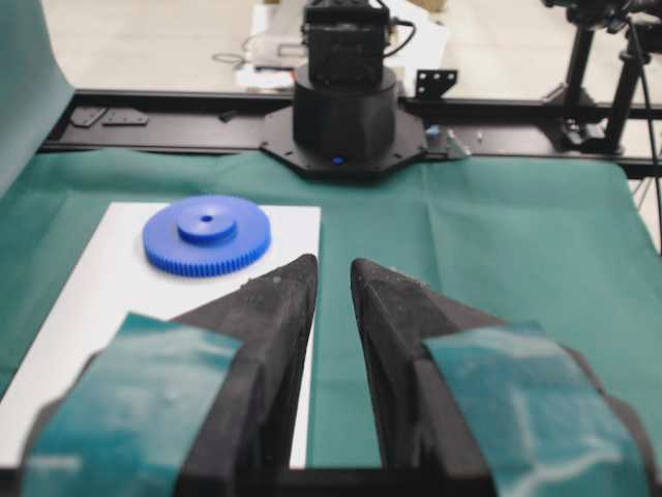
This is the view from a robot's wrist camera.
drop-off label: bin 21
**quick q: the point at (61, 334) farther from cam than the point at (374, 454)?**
Yep.

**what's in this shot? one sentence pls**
A blue gear sits on a white sheet over a green-covered table, with two dark gripper fingers in front and a black robot base at the back.

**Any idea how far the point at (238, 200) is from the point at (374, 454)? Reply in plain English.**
Straight-line distance, the point at (238, 200) to the point at (374, 454): 361 mm.

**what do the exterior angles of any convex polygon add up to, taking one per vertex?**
They add up to 360 degrees.

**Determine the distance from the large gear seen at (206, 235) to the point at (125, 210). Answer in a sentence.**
The large gear seen at (206, 235) and the point at (125, 210) are 154 mm apart.

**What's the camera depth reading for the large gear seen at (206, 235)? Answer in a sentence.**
The large gear seen at (206, 235) is at a depth of 666 mm.

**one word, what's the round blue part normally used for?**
Transmission

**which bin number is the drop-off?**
Bin 21

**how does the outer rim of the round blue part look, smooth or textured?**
It's textured, with evenly spaced teeth around the rim.

